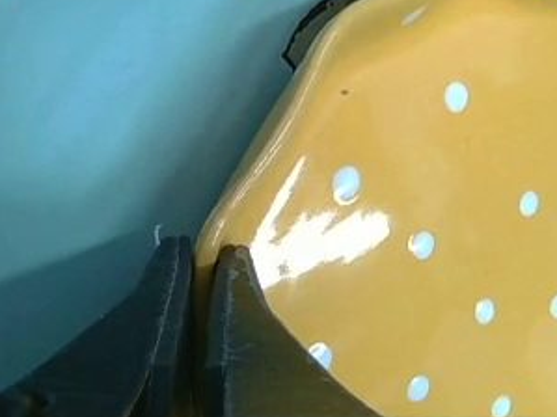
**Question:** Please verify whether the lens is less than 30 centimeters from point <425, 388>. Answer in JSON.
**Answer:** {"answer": true}

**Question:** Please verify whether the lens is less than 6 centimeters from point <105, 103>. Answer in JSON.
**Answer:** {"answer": false}

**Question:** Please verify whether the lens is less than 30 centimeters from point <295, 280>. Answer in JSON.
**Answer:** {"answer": true}

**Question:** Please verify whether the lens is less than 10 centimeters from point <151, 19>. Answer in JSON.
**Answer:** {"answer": false}

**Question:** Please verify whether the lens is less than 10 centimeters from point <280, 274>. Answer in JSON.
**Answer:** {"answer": false}

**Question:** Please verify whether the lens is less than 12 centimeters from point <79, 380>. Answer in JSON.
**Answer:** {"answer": true}

